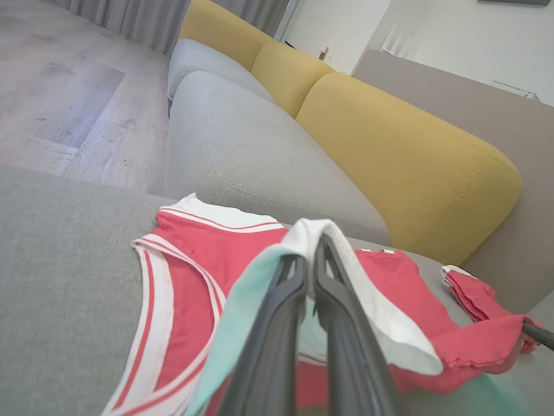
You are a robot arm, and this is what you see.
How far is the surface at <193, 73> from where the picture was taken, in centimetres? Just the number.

134.6

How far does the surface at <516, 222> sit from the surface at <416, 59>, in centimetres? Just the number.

132.2

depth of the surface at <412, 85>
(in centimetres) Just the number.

131.6

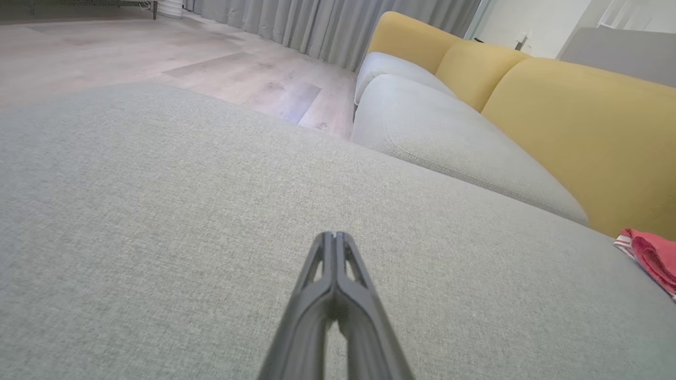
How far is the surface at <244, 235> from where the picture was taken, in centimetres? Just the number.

21.4

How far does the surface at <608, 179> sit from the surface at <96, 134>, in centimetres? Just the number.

102.3

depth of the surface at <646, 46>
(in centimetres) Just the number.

115.5

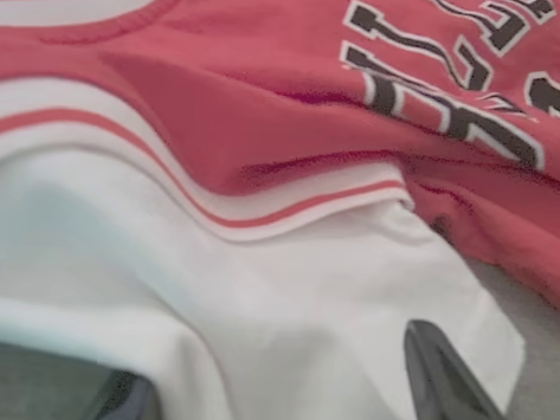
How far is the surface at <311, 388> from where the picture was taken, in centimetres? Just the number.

10.3

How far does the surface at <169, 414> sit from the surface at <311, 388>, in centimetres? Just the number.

2.8

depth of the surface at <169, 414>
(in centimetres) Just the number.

8.6

